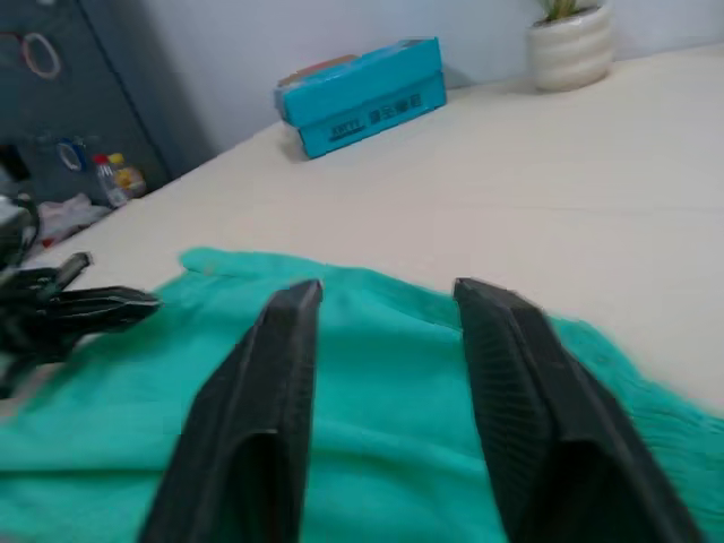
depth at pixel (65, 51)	0.934 m
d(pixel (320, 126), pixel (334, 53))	0.274 m
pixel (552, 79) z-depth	0.546 m
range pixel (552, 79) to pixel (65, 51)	0.979 m
